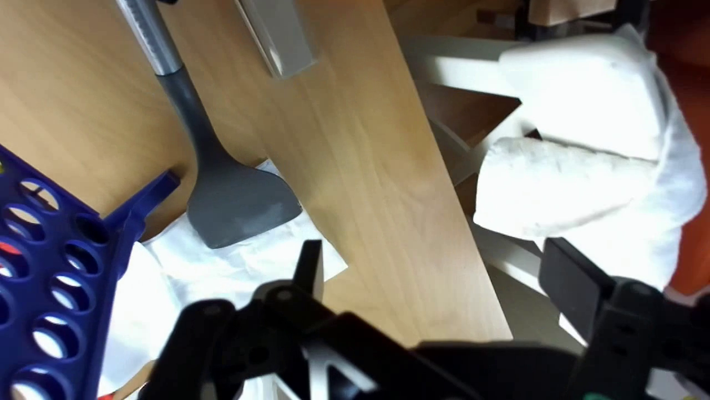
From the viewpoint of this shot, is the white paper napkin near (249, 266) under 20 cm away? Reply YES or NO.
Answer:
NO
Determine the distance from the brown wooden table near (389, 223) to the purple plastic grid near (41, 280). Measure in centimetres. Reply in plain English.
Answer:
As the crow flies, the brown wooden table near (389, 223) to the purple plastic grid near (41, 280) is 30.7 cm.
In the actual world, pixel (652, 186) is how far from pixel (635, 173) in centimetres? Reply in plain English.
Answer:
A string stretched from pixel (652, 186) to pixel (635, 173) would measure 1.4 cm.
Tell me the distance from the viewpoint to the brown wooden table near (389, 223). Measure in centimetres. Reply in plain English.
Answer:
The photo places the brown wooden table near (389, 223) at a depth of 44.5 cm.
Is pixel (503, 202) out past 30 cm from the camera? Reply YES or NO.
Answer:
YES
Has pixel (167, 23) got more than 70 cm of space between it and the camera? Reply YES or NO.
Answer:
NO
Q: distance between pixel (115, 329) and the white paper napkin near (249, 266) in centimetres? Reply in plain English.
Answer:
As the crow flies, pixel (115, 329) to the white paper napkin near (249, 266) is 13.2 cm.
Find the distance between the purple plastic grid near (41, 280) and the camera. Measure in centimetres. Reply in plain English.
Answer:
Looking through the camera, the purple plastic grid near (41, 280) is about 21.2 cm away.
